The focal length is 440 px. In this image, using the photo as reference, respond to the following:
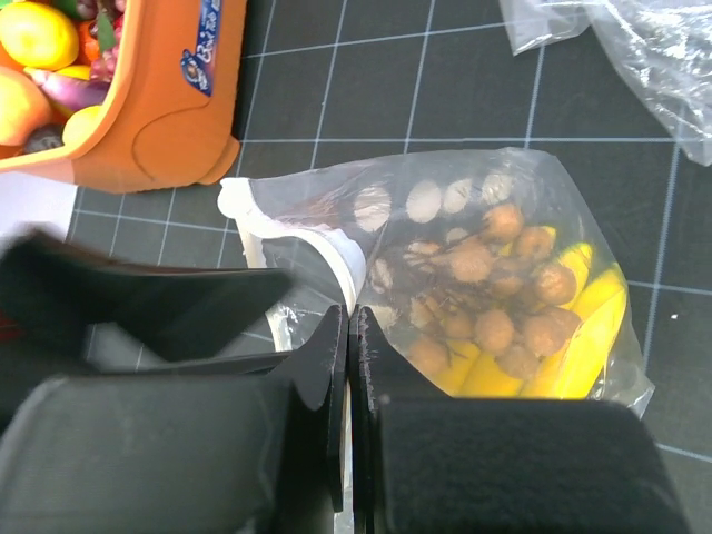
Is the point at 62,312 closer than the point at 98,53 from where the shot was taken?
Yes

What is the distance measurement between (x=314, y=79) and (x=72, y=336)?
14.95 inches

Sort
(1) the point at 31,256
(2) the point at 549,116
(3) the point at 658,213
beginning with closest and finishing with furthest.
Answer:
1. (1) the point at 31,256
2. (3) the point at 658,213
3. (2) the point at 549,116

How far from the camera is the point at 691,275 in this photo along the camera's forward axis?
0.977 ft

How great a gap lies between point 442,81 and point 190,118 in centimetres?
24.8

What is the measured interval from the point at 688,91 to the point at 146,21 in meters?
0.430

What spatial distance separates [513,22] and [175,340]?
37.2 cm

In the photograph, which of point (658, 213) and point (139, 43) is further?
point (139, 43)

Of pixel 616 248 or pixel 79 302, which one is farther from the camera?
pixel 616 248

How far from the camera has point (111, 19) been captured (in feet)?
1.524

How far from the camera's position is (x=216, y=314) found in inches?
8.25

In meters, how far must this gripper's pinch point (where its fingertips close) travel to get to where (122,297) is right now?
0.108

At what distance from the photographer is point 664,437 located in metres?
0.293

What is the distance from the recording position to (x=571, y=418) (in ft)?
0.108

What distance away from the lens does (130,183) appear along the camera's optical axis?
477 millimetres

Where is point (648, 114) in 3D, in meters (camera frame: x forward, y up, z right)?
(0.322, 0.114, 0.217)

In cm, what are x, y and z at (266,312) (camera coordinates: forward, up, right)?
(21.9, -2.3, -4.6)

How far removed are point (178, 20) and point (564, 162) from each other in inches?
14.63

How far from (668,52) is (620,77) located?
0.034 meters

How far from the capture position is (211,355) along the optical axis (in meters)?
0.216

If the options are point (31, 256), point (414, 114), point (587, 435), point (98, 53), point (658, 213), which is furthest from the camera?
point (98, 53)

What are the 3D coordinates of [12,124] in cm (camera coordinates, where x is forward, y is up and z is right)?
(45.9, 15.2, -36.7)

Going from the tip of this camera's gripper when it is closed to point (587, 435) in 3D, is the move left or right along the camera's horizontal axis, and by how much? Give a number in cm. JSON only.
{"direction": "right", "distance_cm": 2.0}

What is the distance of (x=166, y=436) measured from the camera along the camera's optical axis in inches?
1.25

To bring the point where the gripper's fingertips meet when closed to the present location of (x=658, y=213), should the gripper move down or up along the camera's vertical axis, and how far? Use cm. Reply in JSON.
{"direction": "up", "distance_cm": 5.6}

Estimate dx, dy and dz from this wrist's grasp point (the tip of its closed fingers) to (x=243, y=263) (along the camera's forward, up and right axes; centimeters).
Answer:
(33.7, 2.2, -12.5)

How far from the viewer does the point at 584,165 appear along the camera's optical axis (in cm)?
33.8
